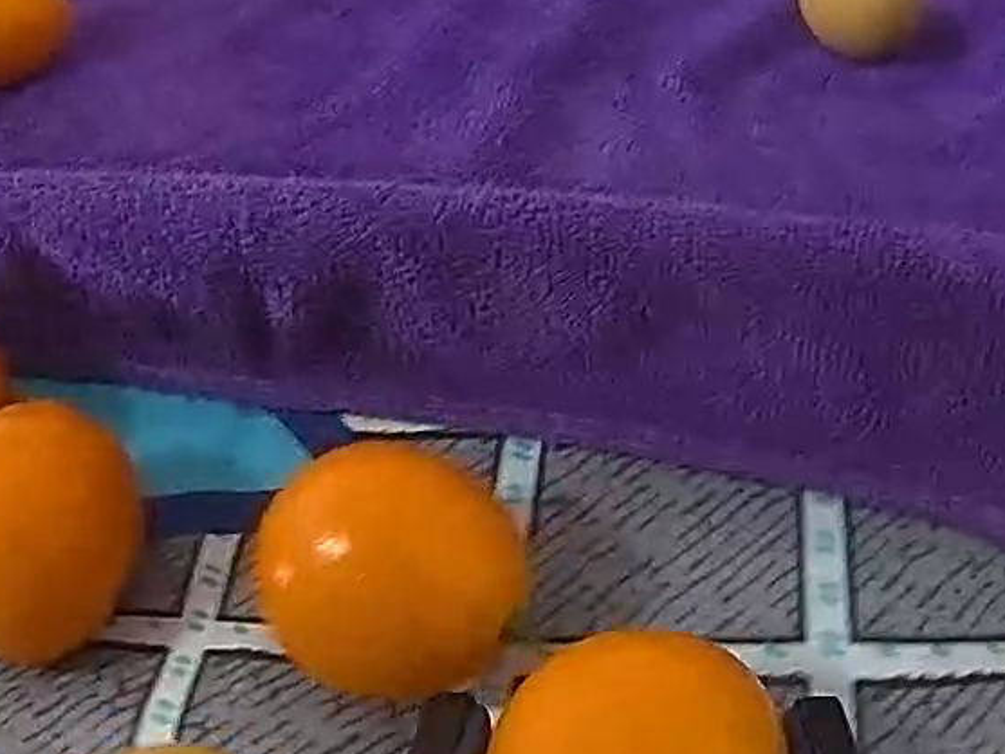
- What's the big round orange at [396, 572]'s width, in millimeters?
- I'd say 32 mm.
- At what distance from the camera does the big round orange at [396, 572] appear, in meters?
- The big round orange at [396, 572] sits about 0.124 m away.
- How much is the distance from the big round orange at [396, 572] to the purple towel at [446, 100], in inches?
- The distance is about 4.8 in.
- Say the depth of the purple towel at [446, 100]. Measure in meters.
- Maybe 0.212 m.
